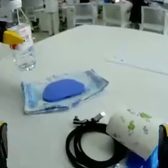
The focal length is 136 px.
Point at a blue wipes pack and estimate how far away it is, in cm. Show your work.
Position in the image: (62, 89)
Edges: (25, 97), (105, 86)
Size in the image = √((105 - 25)² + (97 - 86)²) = 81 px
Physical size ≈ 20.3 cm
Depth = focal length · physical size / size in the image = 136 · 20.3 / 81 = 34.1 cm
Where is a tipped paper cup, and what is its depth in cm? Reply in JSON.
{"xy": [138, 130], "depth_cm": 15.7}
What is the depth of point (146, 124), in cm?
15.7
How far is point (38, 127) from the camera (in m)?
0.251
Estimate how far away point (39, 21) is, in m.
4.153
